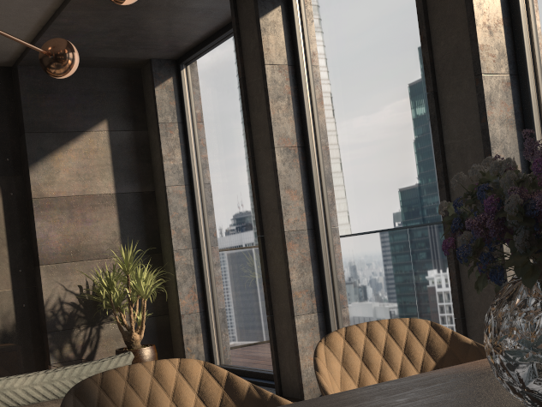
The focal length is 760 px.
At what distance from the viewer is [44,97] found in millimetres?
6850

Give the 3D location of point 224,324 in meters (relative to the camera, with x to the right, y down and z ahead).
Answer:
(-0.42, 1.10, 6.84)

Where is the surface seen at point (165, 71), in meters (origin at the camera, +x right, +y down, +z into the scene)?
(-0.99, -1.24, 7.16)

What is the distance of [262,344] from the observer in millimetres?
6295

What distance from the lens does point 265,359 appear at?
6264 millimetres

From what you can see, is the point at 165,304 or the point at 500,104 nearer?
the point at 500,104

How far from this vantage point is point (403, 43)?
4672mm

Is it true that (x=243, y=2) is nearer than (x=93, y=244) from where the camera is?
Yes

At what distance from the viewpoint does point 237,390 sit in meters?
1.69

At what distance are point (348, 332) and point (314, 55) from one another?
374 centimetres

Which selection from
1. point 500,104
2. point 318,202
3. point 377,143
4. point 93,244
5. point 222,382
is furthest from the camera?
point 93,244

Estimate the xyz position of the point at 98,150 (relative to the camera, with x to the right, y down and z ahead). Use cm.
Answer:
(-162, -50, 706)

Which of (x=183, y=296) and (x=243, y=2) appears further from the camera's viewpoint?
(x=183, y=296)

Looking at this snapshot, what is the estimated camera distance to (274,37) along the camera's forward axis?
18.1 feet

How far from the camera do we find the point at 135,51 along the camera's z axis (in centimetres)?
682

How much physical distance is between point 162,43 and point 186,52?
422 millimetres

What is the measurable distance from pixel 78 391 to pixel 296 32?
4371mm

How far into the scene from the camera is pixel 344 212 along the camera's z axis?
5.25m

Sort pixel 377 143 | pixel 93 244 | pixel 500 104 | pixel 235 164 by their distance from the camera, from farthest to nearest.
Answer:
pixel 93 244, pixel 235 164, pixel 377 143, pixel 500 104

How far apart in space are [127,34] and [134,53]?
560 millimetres

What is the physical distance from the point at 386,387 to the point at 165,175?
5780 millimetres

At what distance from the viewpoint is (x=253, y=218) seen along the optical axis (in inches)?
248

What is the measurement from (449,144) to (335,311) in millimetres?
1810
